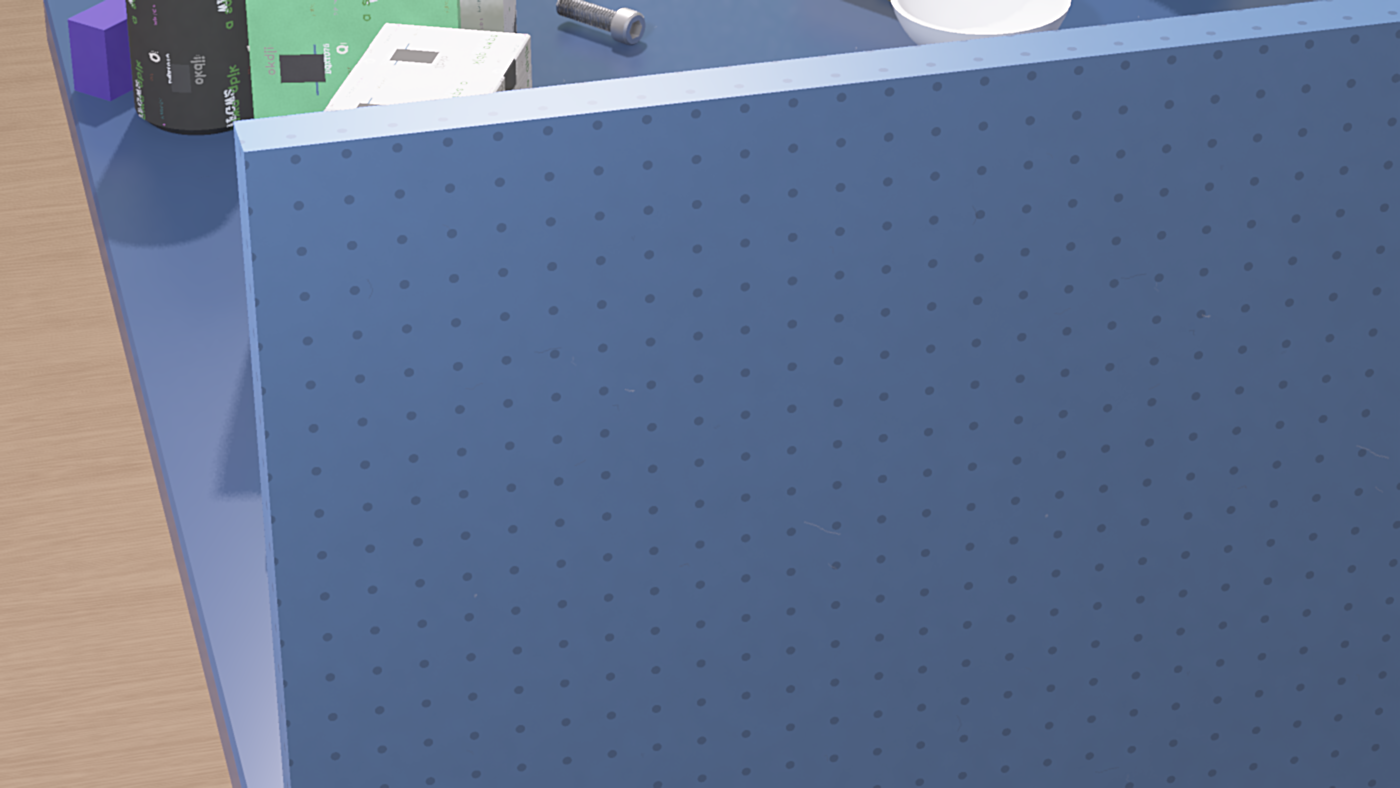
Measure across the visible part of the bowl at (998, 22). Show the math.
Real size: about 8.5 cm
Edge pixels: (900, 22), (1061, 22)
Size in the image = 1061 - 900 = 161 px
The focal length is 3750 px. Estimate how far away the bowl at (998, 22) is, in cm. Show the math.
Distance = focal length * real size / size in the image = 3750 * 8.5 / 161 = 198.0 cm
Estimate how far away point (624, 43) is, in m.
2.032
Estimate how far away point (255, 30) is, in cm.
171.8
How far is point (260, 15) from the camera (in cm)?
171.5
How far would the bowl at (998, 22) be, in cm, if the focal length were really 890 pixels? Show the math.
Distance = focal length * real size / size in the image = 890 * 8.5 / 161 = 47.0 cm
